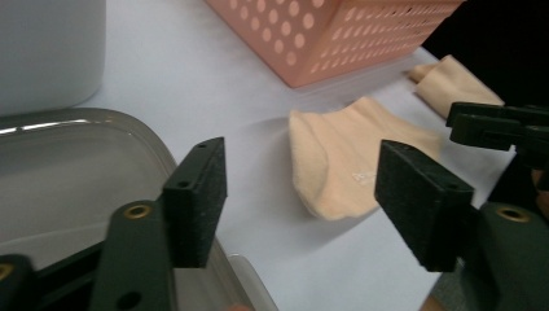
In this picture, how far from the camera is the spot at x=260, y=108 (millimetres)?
Roughly 203 mm from the viewpoint.
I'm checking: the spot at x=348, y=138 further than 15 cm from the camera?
yes
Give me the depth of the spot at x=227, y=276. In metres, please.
Roughly 0.120 m from the viewpoint.
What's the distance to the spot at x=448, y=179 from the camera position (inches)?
Roughly 3.0 in.
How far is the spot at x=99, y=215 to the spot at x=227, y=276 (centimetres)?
The distance is about 6.0 cm.
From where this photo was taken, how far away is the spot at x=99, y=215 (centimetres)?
Estimated at 11.7 cm.
